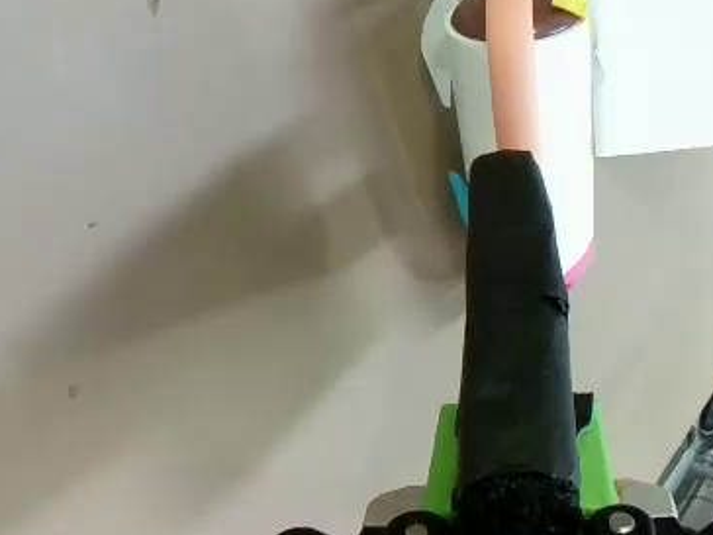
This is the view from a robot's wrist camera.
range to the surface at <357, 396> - 25 centimetres.
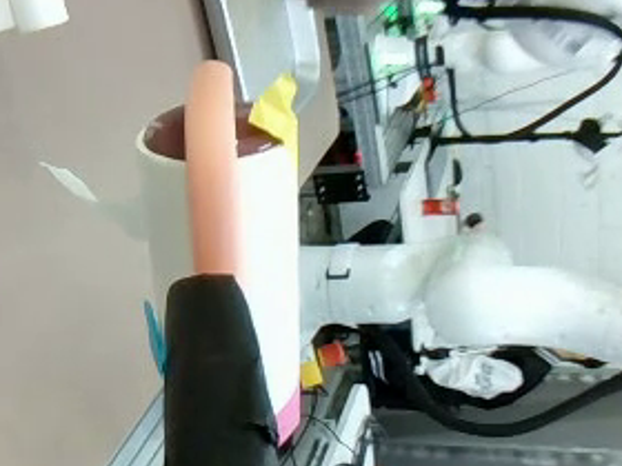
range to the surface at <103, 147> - 59 centimetres.
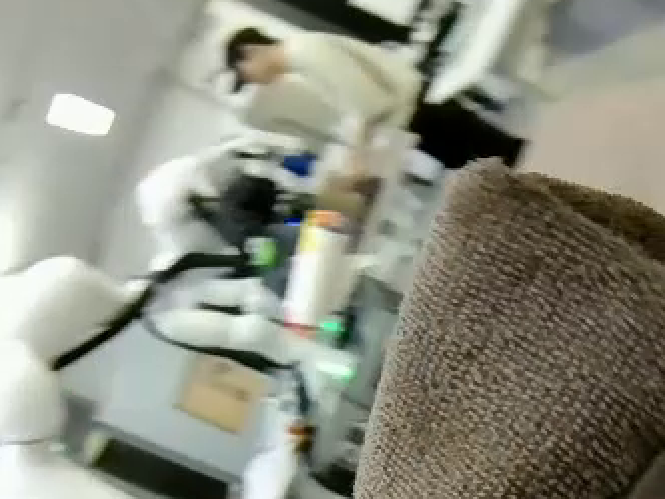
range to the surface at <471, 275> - 11 centimetres.
